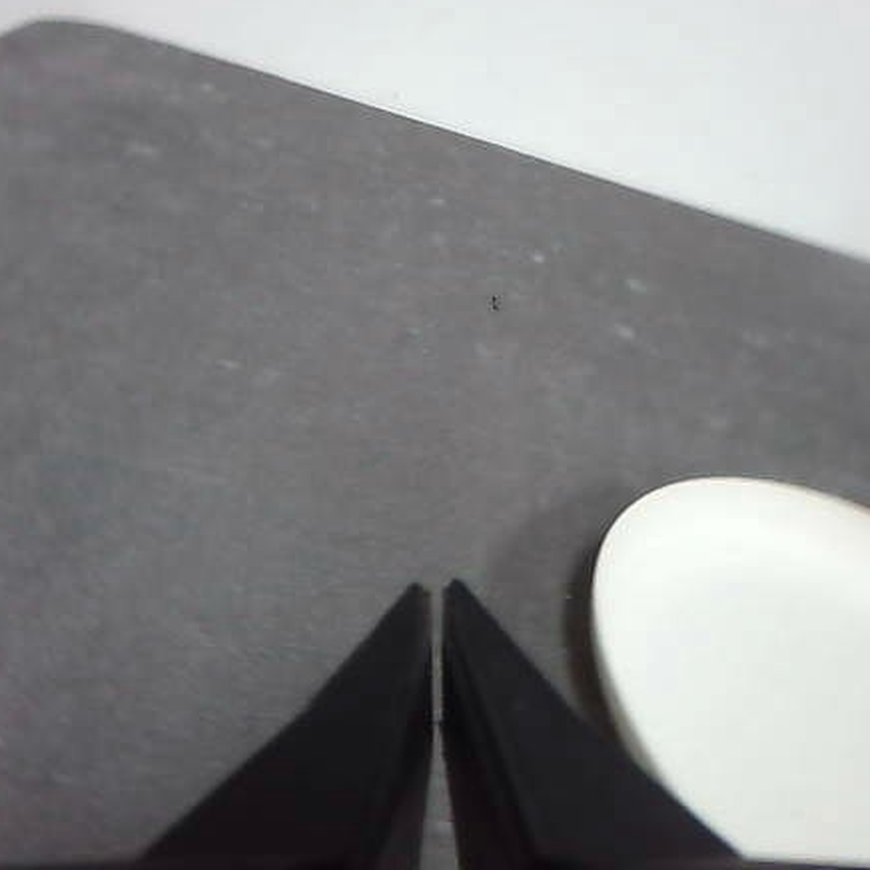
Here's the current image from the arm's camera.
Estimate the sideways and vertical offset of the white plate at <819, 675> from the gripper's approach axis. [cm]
right by 13.2; down by 13.3
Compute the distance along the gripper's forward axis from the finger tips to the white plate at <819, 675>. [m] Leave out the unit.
0.159
